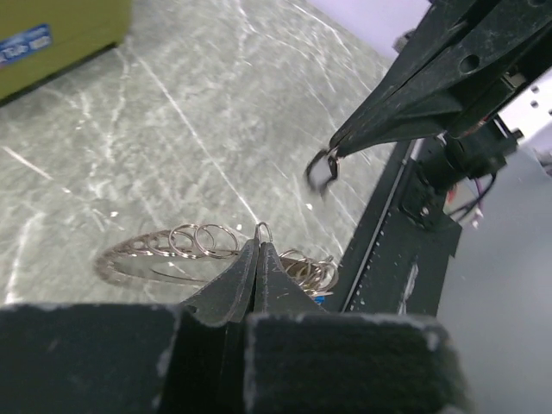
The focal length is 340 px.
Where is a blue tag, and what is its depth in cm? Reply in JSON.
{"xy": [31, 40], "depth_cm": 34.3}
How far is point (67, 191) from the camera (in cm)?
36.7
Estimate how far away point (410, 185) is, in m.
0.539
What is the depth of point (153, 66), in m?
0.482
